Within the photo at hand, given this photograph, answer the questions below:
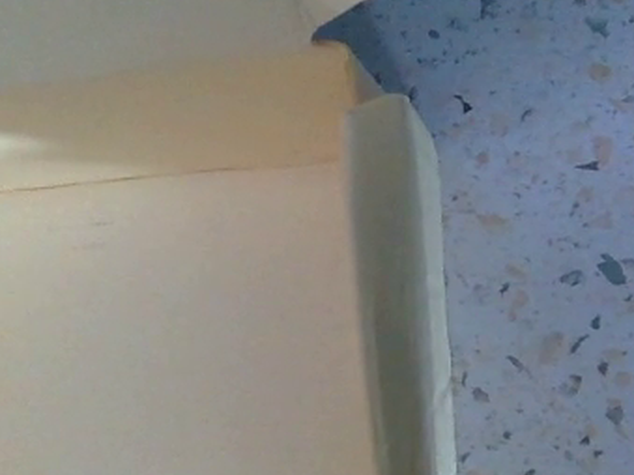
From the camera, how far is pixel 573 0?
10.9 cm

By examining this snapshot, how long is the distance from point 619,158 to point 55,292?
0.09 m

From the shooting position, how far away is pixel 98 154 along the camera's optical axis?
0.12 metres

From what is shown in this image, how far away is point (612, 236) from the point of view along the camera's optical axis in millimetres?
106

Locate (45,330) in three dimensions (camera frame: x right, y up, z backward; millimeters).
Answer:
(-44, -15, -125)

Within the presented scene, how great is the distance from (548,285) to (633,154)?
0.02 metres

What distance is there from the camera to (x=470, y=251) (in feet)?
0.37

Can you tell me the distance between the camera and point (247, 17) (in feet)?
0.38

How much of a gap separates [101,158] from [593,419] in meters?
0.09

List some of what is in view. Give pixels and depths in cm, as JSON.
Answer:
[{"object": "box floor", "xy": [86, 421], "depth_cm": 12.2}]

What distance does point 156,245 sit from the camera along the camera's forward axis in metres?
0.12

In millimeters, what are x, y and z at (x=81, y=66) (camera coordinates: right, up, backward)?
(-35, 25, -117)

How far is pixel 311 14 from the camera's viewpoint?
0.12m

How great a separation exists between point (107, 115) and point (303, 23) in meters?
0.03

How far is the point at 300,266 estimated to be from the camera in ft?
0.38
